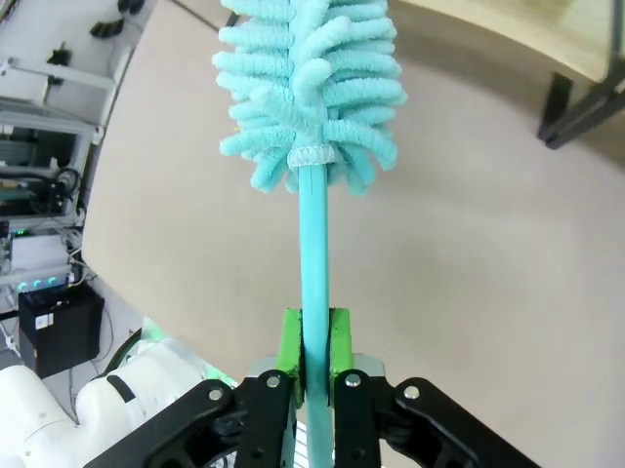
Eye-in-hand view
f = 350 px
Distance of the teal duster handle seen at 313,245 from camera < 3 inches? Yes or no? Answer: No.
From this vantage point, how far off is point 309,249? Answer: Roughly 4.7 inches.
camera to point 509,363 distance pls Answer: Roughly 12.8 inches.
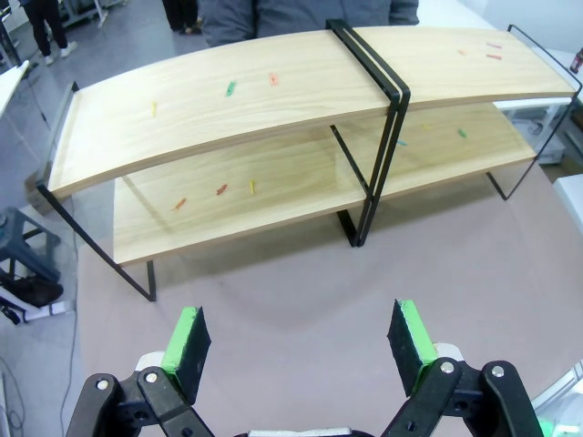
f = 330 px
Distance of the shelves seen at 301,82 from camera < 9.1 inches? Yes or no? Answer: No.
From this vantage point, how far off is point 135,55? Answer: Roughly 85.6 inches.
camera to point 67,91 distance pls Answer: Roughly 14.3 inches.
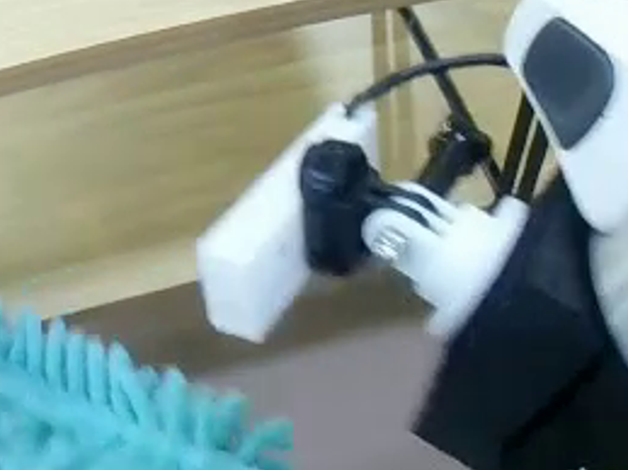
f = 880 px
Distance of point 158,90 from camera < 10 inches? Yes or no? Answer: No.
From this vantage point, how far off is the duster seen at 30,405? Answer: Roughly 12.8 inches.
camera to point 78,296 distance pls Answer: Roughly 18.3 inches.
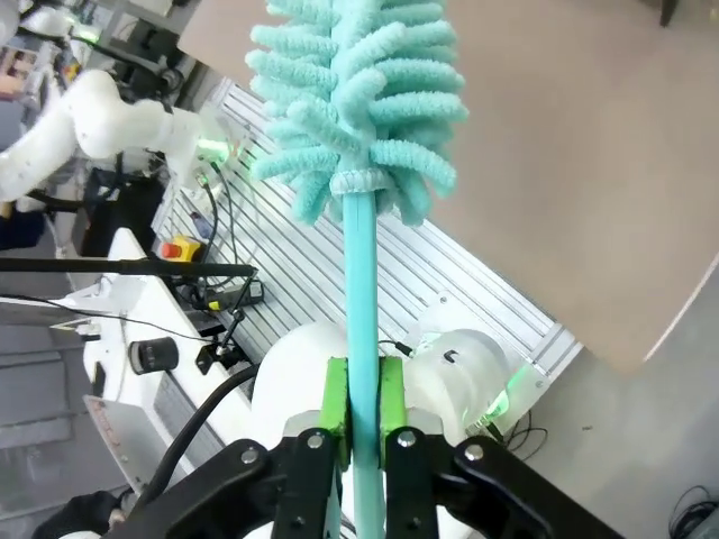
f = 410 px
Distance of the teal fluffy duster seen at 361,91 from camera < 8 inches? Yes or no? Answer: Yes.
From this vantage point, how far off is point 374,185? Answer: Roughly 4.6 inches.
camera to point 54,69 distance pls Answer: Roughly 72.1 inches.
